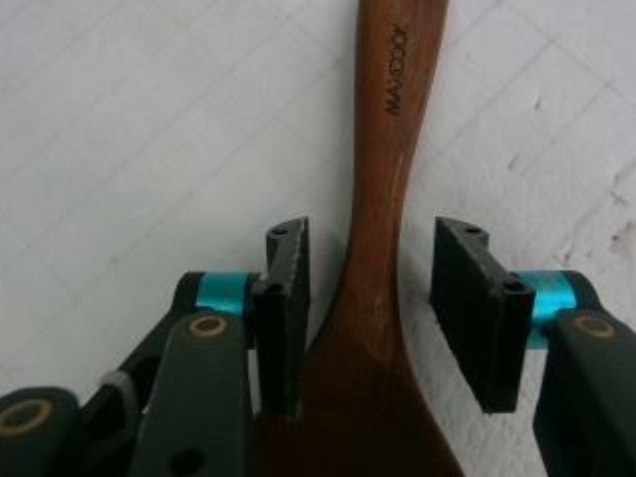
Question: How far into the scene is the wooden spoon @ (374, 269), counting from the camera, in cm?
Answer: 8.6 cm

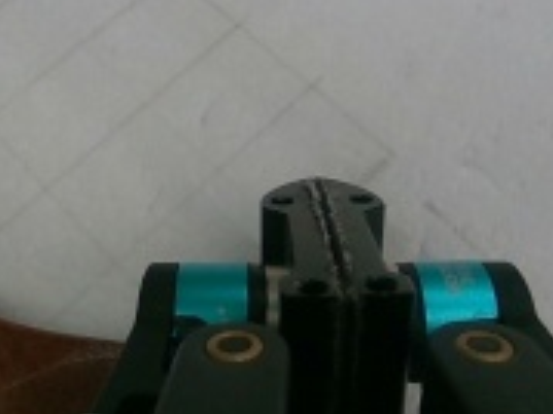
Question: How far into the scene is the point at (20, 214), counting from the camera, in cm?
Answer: 11.5 cm

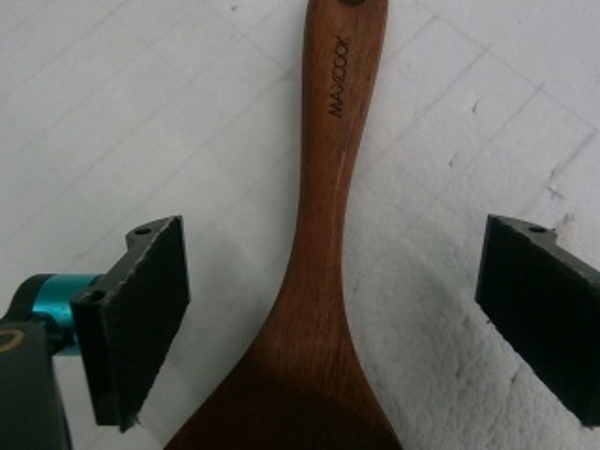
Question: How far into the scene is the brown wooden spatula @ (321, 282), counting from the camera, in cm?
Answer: 8.7 cm

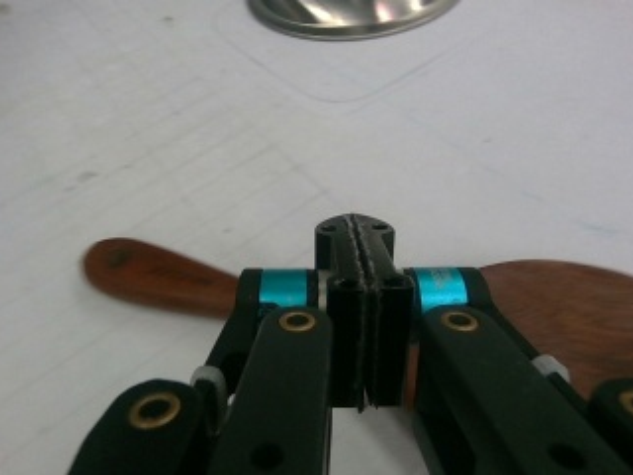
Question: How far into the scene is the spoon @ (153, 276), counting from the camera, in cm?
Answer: 15.6 cm

